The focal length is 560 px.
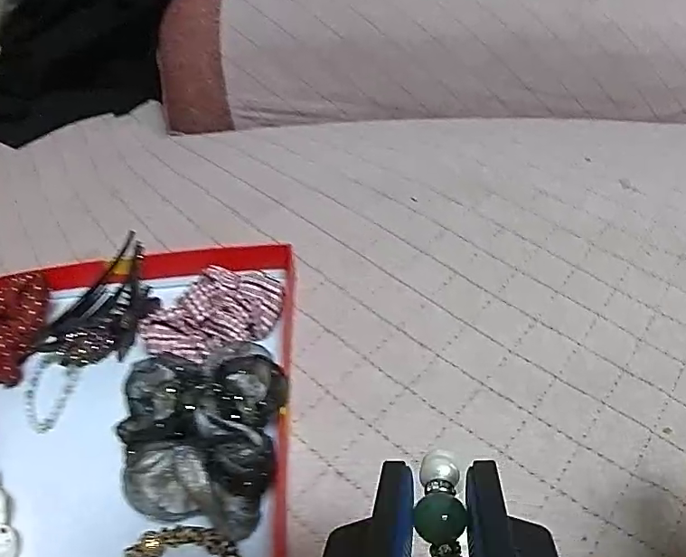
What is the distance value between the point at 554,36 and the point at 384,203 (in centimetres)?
31.7

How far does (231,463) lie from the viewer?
0.781 ft

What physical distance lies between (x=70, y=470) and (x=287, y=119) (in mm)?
473

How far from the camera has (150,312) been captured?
35.1 centimetres

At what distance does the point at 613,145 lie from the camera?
0.533m

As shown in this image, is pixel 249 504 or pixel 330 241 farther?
pixel 330 241

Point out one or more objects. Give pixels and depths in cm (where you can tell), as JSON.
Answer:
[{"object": "red tray", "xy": [256, 255], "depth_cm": 39.0}, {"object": "pink quilted mattress", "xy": [536, 273], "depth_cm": 38.5}, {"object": "beaded bracelet", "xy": [443, 522]}]

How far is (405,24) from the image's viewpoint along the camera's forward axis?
580mm

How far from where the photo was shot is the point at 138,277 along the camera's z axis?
0.361 m

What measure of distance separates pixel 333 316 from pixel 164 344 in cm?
11.4

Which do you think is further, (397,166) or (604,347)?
(397,166)

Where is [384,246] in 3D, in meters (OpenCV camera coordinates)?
(0.031, -0.024, 0.422)

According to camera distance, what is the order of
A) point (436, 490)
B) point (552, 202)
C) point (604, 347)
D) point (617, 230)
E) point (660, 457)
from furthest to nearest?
point (552, 202), point (617, 230), point (604, 347), point (660, 457), point (436, 490)

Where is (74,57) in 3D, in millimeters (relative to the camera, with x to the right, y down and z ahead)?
(-367, -296, 640)

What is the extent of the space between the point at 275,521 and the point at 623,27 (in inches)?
24.90

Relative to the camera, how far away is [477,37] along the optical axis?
1.895ft

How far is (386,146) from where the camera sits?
1.809ft

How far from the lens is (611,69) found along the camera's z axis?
1.890ft
